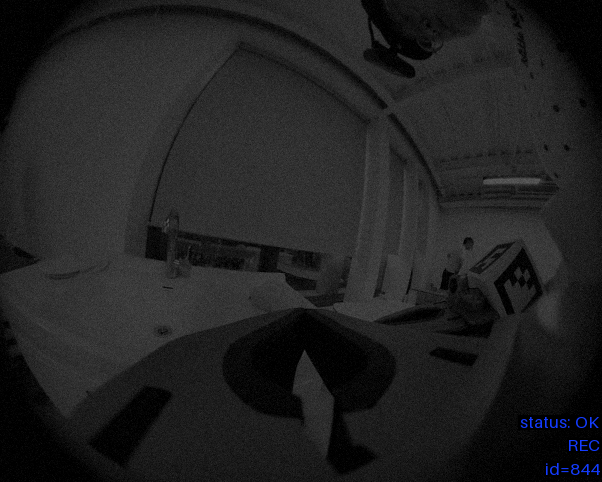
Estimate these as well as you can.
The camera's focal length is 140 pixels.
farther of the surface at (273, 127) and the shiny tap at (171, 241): the surface at (273, 127)
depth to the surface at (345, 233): 1.222 m
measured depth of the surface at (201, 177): 0.636 m
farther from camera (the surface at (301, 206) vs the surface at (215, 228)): the surface at (301, 206)
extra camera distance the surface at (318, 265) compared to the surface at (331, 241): 0.531 m
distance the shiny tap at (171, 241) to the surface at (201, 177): 0.418 m
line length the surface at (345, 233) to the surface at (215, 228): 1.007 m
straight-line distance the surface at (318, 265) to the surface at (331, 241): 0.615 m
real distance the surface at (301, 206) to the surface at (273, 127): 0.582 m
